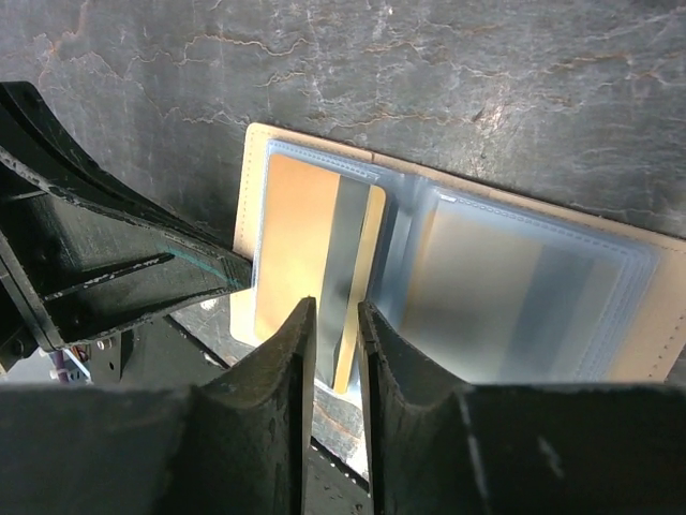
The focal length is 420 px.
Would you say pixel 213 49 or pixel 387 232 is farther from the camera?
pixel 213 49

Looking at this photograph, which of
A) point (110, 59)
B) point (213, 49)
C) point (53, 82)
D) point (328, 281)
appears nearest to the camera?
point (328, 281)

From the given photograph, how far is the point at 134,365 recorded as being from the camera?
0.294 metres

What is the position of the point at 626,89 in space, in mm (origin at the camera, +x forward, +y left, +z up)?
(104, -71, 42)

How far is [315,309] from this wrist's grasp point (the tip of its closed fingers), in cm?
0.8

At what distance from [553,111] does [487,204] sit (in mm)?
31

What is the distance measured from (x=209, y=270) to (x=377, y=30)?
0.115 meters

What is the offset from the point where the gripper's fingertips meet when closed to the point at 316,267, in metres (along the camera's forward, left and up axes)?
(0.012, 0.007, 0.014)

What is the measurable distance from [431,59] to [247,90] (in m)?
0.083

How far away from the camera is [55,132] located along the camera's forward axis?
0.557 feet

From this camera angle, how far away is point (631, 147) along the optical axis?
0.106 meters

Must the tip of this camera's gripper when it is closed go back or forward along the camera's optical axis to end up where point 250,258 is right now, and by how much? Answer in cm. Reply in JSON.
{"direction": "forward", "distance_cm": 4.3}

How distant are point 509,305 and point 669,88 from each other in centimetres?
6.9

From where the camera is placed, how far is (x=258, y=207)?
0.185 meters

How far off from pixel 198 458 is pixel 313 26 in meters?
0.150

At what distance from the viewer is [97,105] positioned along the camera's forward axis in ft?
0.815

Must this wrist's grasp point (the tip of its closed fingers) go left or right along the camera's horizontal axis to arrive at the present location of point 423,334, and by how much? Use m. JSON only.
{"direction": "right", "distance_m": 0.032}

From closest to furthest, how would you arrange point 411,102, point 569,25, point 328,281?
point 569,25 < point 411,102 < point 328,281

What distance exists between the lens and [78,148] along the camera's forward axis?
178 millimetres

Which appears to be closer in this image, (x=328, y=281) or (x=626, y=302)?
(x=626, y=302)

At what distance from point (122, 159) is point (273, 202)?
0.439 ft

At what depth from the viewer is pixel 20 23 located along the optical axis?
0.914 feet

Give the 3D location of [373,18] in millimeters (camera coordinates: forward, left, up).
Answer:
(138, -11, 79)

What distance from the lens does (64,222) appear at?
162mm

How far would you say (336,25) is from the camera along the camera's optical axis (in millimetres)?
146

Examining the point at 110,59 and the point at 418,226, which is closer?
the point at 418,226

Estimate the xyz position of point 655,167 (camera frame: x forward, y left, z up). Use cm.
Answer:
(10.4, -7.9, 2.3)
